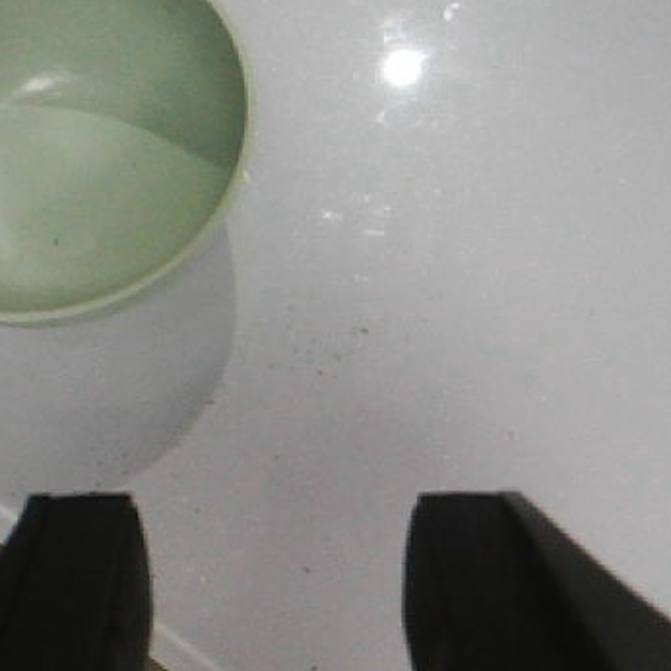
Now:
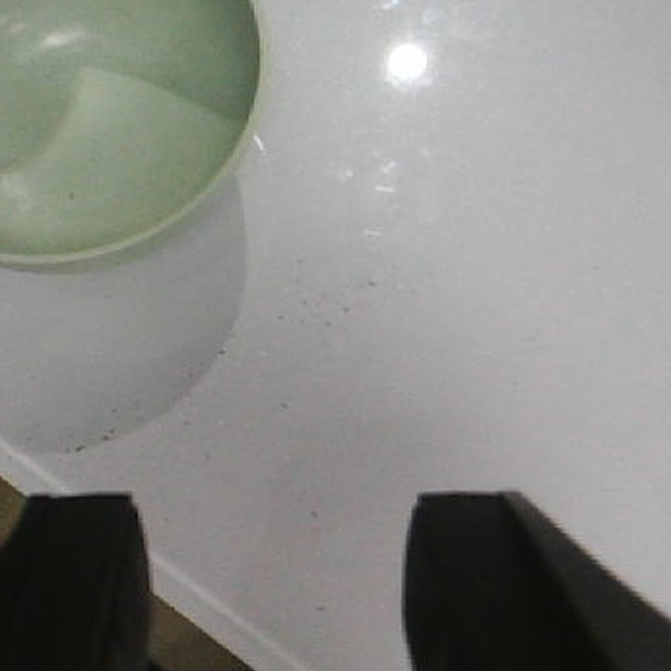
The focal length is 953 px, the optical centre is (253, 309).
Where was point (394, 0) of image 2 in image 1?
[384, 38]
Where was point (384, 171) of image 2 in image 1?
[375, 214]
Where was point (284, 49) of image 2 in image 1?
[272, 88]
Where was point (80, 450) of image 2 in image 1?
hidden
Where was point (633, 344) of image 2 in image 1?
[632, 391]
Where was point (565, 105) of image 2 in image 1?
[559, 144]
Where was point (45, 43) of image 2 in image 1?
[28, 87]
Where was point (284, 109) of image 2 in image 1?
[272, 150]
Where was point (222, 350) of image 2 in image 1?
[211, 401]
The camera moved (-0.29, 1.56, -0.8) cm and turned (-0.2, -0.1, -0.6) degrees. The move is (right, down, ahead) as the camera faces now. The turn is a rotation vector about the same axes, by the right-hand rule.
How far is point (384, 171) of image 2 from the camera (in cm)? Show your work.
Same point in image 1: (375, 214)
Lens distortion: small
Without the rotation = (375, 214) rotated by (0.2, 0.1, 0.6) degrees = (378, 212)
Parallax in y = 212 - 171 = 41 px
Pixels from centre = 212 - 309 = -97 px
Depth = (focal length * move down - pixels from centre * move ahead) / parallax = (953 * 1.56 - (-97) * (-0.8)) / 41 = (1486.68 - 77.6) / 41 = 1409.08 / 41 = 34.4 cm
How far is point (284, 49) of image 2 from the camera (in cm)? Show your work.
Same point in image 1: (272, 88)
Lens distortion: small
Without the rotation = (272, 88) rotated by (0.2, 0.1, 0.6) degrees = (276, 85)
Parallax in y = 85 - 49 = 36 px
Pixels from centre = 85 - 309 = -224 px
Depth = (focal length * move down - pixels from centre * move ahead) / parallax = (953 * 1.56 - (-224) * (-0.8)) / 36 = (1486.68 - 179.2) / 36 = 1307.48 / 36 = 36.3 cm
